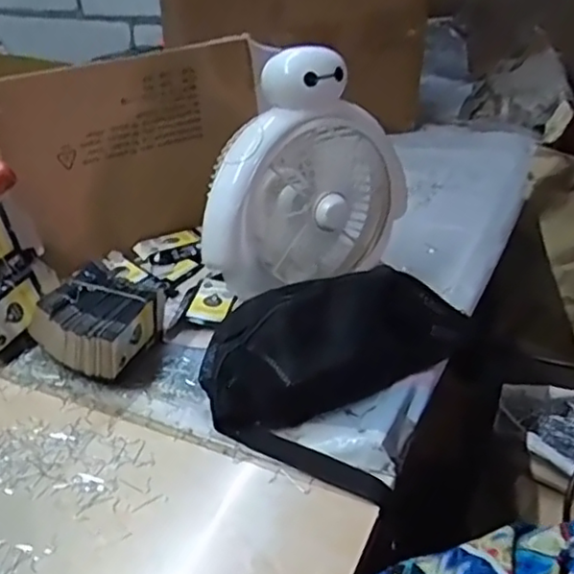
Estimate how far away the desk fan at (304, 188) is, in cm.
70.3
